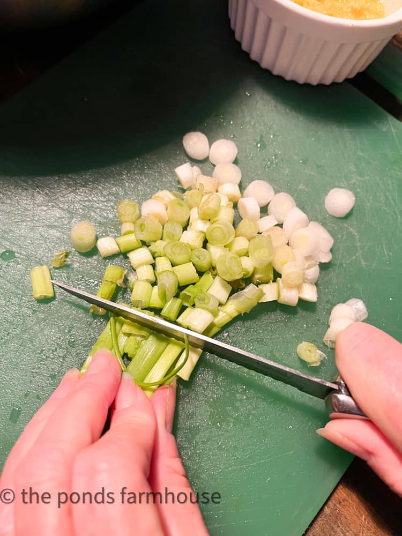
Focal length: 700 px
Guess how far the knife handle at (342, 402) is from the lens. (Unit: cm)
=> approx. 26.3 centimeters
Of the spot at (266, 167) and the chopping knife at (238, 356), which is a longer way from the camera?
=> the spot at (266, 167)
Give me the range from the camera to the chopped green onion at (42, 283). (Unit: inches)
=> approx. 11.9 inches
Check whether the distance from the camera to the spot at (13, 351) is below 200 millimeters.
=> no
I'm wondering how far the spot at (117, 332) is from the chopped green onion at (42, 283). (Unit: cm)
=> approx. 4.0 centimeters
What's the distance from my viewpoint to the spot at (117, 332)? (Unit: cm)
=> approx. 29.7 centimeters
